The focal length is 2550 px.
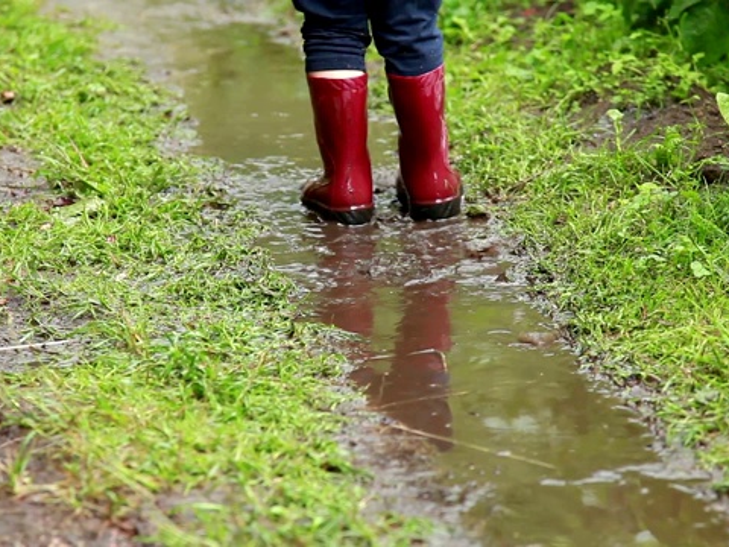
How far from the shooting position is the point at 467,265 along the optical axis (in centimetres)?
732

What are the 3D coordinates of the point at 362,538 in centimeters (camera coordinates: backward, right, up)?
(-452, 0, -47)

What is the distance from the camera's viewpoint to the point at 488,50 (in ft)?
37.2

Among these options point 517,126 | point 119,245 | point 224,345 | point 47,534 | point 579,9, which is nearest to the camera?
point 47,534

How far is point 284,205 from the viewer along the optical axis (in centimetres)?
842

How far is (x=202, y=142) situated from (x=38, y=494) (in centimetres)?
501

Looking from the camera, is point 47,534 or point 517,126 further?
point 517,126

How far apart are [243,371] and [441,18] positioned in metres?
6.66

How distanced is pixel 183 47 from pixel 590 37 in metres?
2.52

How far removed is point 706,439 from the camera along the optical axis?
516 cm

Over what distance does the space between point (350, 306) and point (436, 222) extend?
1305mm

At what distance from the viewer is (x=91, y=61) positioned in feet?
37.6

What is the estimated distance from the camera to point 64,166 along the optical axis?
8.54m

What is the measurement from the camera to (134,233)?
24.7 ft

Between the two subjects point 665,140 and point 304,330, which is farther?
point 665,140

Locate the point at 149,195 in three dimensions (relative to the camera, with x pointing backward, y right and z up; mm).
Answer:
(-8301, -699, 255)

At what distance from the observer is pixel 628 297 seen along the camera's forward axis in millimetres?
6451

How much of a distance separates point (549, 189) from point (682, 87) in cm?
123

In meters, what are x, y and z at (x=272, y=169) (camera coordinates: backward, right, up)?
(-9.09, -0.33, 0.37)

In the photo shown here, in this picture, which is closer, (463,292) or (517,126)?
(463,292)

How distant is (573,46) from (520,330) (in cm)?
447

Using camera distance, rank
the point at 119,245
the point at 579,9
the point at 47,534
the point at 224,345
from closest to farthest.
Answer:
the point at 47,534
the point at 224,345
the point at 119,245
the point at 579,9

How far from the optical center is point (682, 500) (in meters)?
4.83
